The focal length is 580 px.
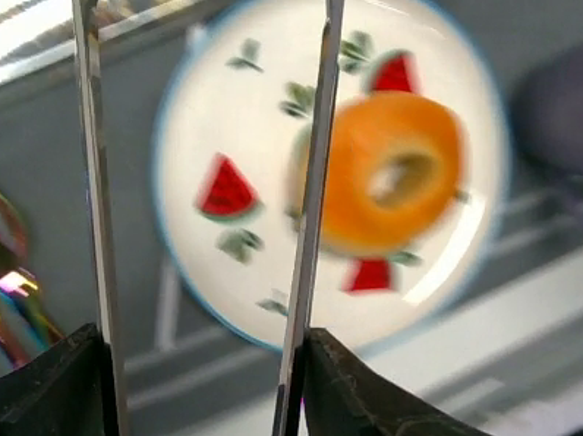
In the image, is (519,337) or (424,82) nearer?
(424,82)

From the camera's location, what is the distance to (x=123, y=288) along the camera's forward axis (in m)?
0.304

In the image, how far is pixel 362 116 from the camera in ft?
0.994

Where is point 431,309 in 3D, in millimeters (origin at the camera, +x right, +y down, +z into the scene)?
(83, 55, 351)

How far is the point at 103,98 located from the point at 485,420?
32.3cm

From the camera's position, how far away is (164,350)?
0.315 metres

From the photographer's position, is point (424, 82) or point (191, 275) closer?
point (191, 275)

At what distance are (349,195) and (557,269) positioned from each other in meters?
0.185

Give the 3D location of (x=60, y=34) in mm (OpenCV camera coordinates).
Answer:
(-115, -91, 283)

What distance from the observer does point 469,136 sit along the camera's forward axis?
0.359 metres

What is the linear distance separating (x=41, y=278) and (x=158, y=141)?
0.095m

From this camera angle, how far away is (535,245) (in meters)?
0.390

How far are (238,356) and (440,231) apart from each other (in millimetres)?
143

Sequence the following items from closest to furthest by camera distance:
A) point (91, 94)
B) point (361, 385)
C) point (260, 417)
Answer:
point (361, 385) → point (91, 94) → point (260, 417)

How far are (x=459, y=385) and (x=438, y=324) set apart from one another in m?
0.049

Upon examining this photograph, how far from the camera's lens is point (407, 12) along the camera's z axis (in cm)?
33.4

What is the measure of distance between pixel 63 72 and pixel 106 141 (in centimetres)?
3.9

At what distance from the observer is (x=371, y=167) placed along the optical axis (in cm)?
29.9

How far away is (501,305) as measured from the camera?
1.281 ft

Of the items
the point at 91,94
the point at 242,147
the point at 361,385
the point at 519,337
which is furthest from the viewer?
the point at 519,337

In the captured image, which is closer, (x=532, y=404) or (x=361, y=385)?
(x=361, y=385)

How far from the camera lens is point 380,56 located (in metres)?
0.336

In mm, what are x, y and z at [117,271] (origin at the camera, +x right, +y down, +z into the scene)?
(-94, 29, 302)
